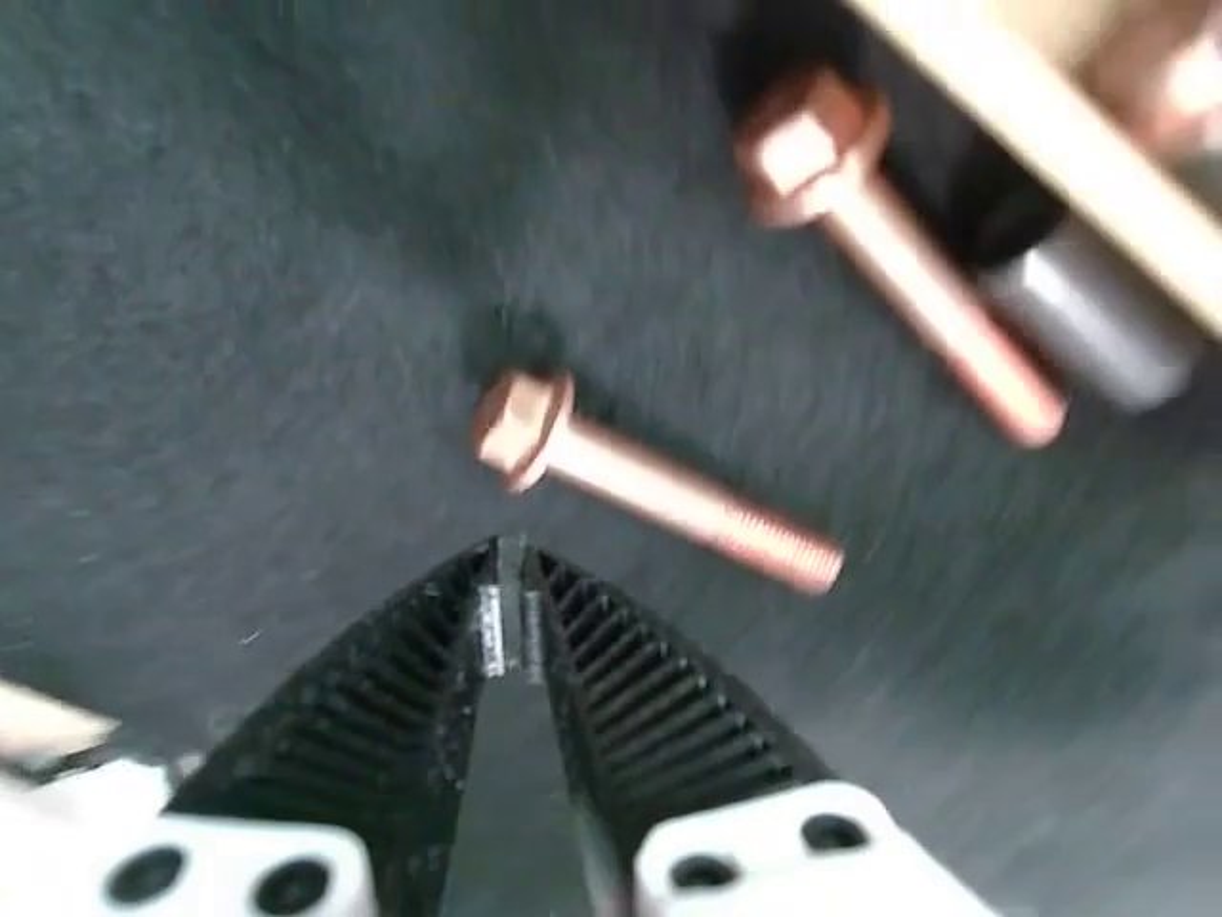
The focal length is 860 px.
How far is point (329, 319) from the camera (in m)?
0.16
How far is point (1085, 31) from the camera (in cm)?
11.4
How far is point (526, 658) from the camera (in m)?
0.12
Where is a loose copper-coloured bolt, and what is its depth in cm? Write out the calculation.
Pixel: (650, 490)
Endpoints: (485, 397), (762, 574)
Span in pixels = √((762 − 485)² + (574 − 397)²) = 329 px
Actual span ≈ 6.5 cm
Depth = focal length × actual span / span in pixels = 860 × 6.5 / 329 = 17.0 cm
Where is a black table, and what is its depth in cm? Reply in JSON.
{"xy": [231, 287], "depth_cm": 15.5}
